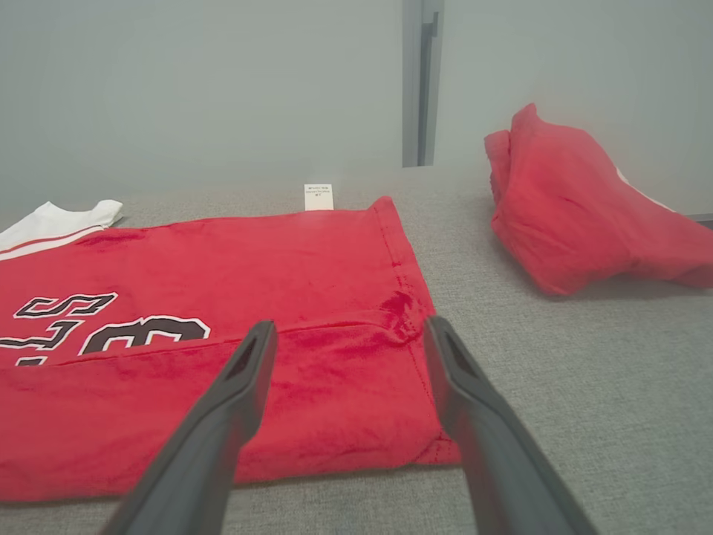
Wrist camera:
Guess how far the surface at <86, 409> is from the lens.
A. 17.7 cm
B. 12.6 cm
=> A. 17.7 cm
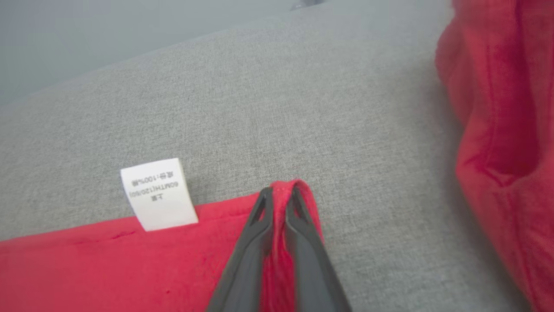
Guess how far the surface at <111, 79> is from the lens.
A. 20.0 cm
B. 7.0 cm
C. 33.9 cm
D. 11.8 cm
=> A. 20.0 cm
